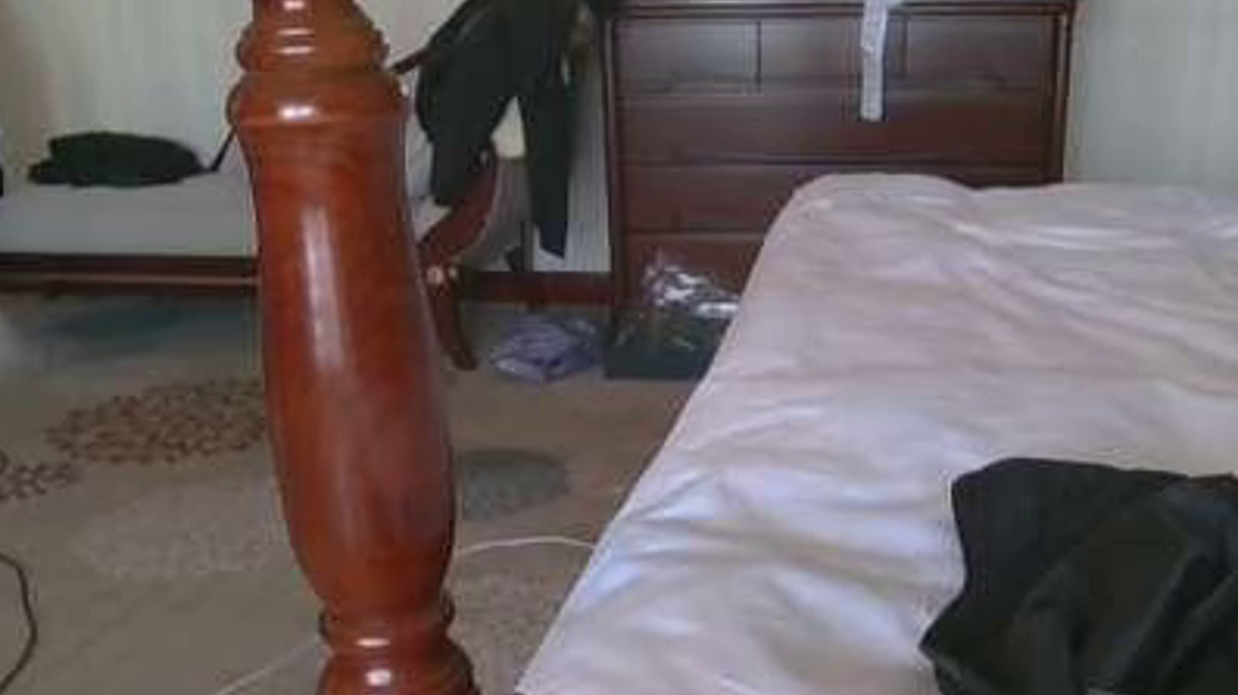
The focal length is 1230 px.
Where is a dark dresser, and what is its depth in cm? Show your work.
Position in the image: (728, 95)
Edges: (609, 151), (1061, 151)
Span in pixels = 1061 − 609 = 452 px
Actual span ≈ 114.2 cm
Distance from the camera = focal length × actual span ÷ span in pixels = 1230 × 114.2 ÷ 452 = 310.8 cm
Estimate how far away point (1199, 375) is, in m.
0.812
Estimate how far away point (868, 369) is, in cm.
83.9
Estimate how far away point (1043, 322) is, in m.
0.990
